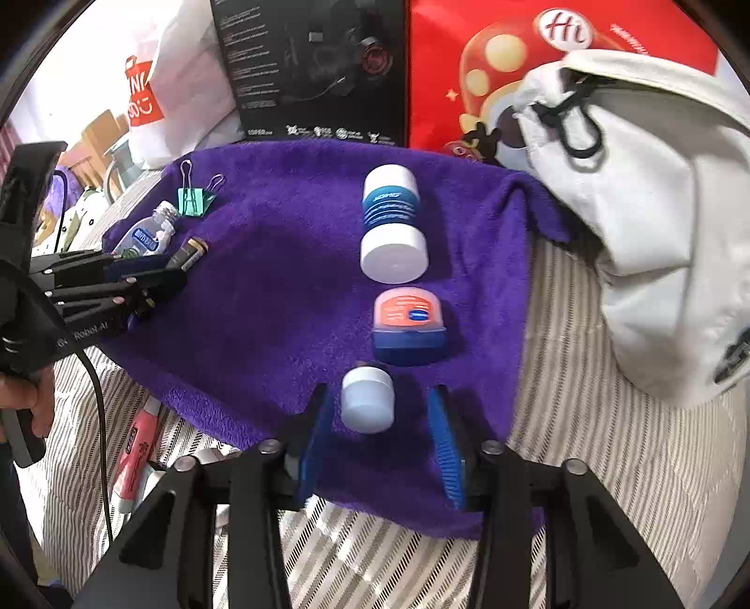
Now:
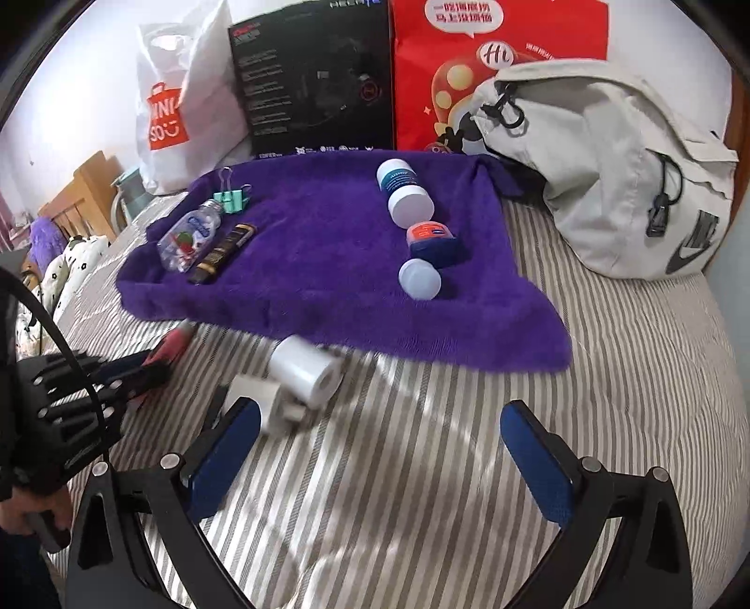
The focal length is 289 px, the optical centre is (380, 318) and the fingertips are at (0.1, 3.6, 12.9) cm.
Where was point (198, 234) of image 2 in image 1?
[145, 249]
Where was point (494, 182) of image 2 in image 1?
[531, 220]
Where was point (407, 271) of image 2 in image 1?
[351, 391]
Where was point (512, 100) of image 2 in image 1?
[585, 106]
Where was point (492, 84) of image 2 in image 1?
[556, 72]
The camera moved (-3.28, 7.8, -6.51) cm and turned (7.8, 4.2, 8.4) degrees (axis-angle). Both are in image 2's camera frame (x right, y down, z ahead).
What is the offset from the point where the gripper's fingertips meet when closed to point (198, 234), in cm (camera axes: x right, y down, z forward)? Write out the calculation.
Same point in image 1: (145, 249)
Lens distortion: too large to triangulate
Depth by eye ≈ 22.6 cm
Right of the camera ≈ -17.3 cm
Down from the camera ≈ -8.0 cm
From the fingertips = (right, down, depth) − fingertips = (-17.3, -8.0, 22.6) − (0.1, 3.6, 12.9) = (-17.4, -11.6, 9.7) cm
If I closed now, would that point be between the fingertips? no
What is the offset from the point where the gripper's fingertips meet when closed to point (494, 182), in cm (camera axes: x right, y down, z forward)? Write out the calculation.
Same point in image 1: (531, 220)
Lens distortion: too large to triangulate
Depth by eye ≈ 25.6 cm
Right of the camera ≈ 11.6 cm
Down from the camera ≈ -13.9 cm
From the fingertips = (right, down, depth) − fingertips = (11.6, -13.9, 25.6) − (0.1, 3.6, 12.9) = (11.5, -17.5, 12.7) cm
If I closed now, would that point be between the fingertips? no
